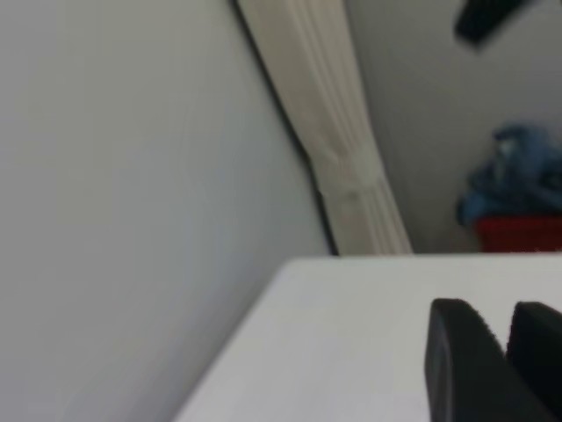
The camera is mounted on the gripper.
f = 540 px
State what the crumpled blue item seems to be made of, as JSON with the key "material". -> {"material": "fabric"}
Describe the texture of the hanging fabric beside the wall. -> vertical folds
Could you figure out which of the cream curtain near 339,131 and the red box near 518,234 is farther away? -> red box
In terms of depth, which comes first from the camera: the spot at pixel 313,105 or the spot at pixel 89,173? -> spot at pixel 89,173
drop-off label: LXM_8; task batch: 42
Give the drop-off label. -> LXM_8
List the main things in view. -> curtain, table, wall, blue cloth, red box, gripper
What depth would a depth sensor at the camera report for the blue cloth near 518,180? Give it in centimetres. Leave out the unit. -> 144
